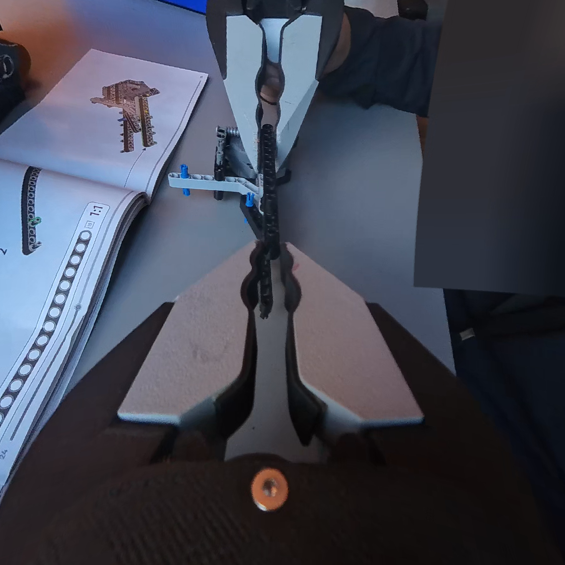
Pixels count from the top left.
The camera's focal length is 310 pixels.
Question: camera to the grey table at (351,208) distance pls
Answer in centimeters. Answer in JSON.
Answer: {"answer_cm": 27.7}

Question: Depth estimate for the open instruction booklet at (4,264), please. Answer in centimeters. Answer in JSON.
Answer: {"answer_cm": 17.7}

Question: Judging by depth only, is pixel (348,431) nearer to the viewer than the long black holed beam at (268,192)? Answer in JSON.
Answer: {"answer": true}

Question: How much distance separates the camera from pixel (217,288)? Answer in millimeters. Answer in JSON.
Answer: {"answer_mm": 101}

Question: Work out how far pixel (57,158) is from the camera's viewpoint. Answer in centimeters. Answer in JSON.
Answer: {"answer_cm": 23.3}

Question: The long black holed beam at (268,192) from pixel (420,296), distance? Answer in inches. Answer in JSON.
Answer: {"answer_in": 5.7}

